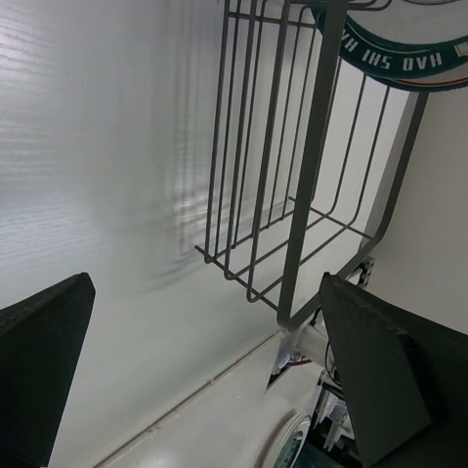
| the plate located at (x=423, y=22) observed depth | 12.7 inches |
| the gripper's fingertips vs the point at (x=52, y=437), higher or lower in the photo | higher |
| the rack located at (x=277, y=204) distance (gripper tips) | 12.3 inches |
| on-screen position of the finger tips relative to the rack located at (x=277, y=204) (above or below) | below |
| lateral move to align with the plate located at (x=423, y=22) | right 7.1 inches |
